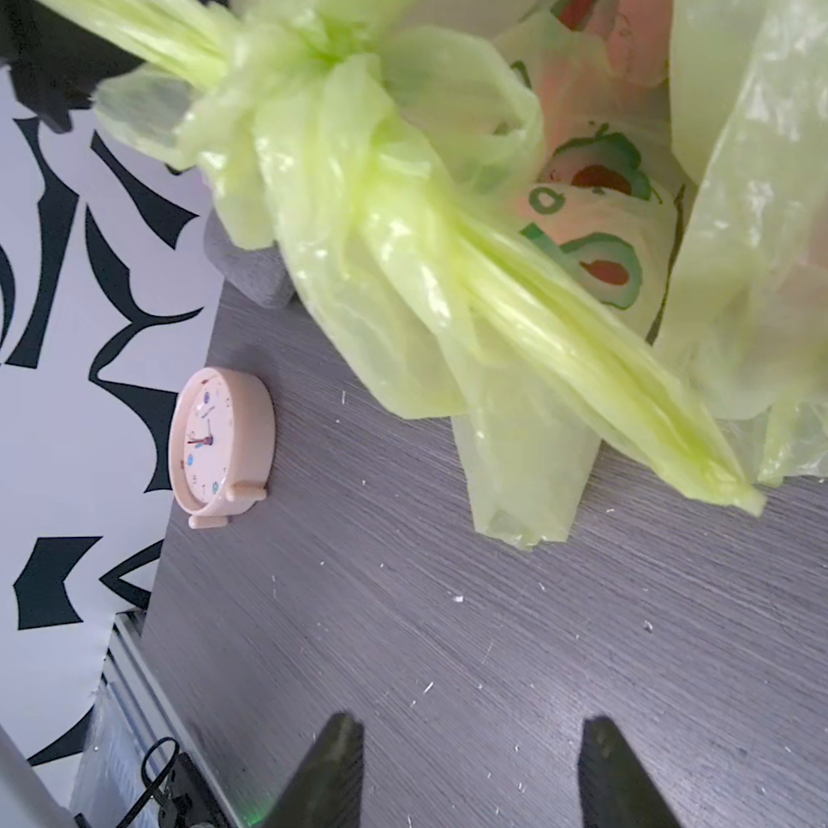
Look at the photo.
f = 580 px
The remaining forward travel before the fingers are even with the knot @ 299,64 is 0.087m.
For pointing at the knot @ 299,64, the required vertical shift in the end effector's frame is up.
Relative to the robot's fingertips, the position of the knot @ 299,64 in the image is higher.
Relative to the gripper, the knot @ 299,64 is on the left.
